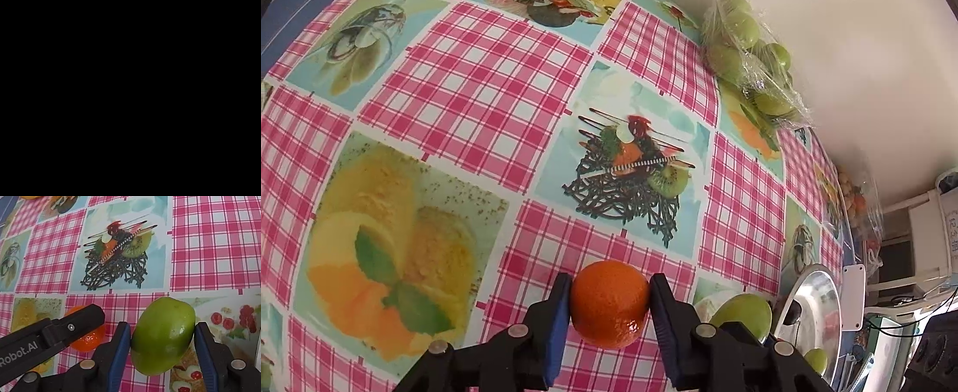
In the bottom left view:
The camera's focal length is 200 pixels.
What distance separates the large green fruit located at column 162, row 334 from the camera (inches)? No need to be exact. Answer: About 4 in from the camera.
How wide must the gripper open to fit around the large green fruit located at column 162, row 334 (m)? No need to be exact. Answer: 0.03 m, roughly.
